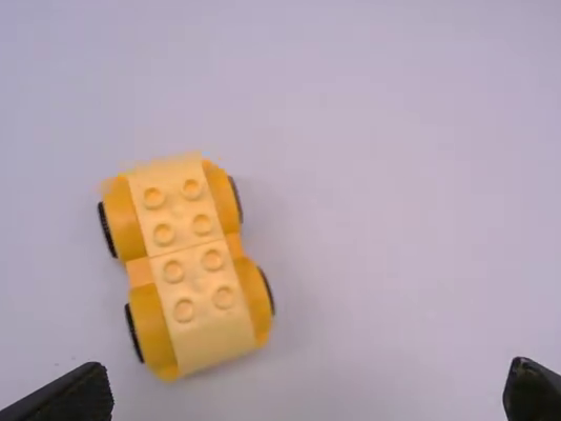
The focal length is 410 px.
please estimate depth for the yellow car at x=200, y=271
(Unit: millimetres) 167 millimetres
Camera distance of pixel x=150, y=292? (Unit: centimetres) 17.1 centimetres
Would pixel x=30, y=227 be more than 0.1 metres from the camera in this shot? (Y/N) Y
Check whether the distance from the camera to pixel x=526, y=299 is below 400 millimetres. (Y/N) Y
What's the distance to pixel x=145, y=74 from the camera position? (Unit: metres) 0.239 metres
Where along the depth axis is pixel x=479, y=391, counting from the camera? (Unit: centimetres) 21.5 centimetres
